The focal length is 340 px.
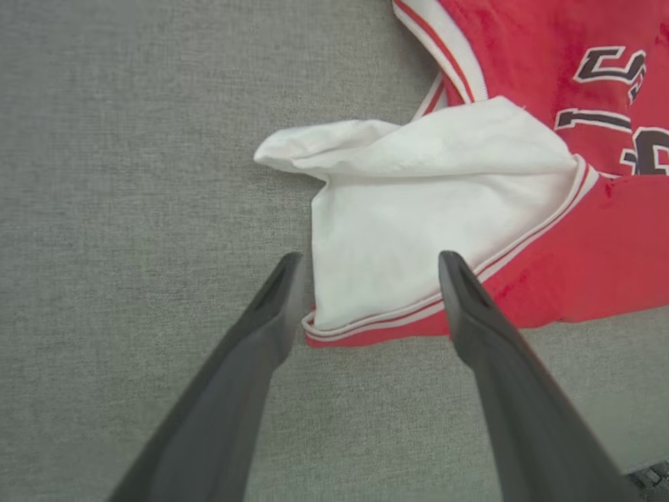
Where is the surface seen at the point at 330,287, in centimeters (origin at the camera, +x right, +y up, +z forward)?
(-0.2, -1.6, 15.0)

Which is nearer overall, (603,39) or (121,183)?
(121,183)

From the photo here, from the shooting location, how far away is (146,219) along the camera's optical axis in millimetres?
155

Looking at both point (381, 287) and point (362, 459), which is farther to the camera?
point (362, 459)

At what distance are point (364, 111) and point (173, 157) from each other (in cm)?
9.5

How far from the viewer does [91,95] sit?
155 millimetres

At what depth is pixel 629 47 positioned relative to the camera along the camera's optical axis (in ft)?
0.548

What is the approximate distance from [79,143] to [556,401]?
7.66 inches

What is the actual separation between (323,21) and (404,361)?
182 millimetres

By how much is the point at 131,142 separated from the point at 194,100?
3.4 centimetres

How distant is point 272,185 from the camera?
163mm

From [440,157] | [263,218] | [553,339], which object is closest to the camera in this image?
[440,157]

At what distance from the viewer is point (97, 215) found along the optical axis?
5.99 inches

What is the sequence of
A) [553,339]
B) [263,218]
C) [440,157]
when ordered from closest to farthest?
1. [440,157]
2. [263,218]
3. [553,339]

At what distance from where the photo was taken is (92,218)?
15.2cm

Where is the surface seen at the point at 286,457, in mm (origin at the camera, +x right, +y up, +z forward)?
(-22, -98, 165)

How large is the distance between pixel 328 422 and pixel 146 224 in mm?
125

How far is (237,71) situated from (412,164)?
3.88 inches

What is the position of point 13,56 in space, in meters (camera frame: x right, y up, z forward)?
(-0.146, 0.088, 0.152)

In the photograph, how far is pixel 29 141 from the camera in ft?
0.493

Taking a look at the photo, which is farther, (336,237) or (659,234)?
(659,234)

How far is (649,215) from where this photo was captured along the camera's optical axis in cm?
17.5

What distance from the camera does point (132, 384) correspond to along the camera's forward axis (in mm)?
153
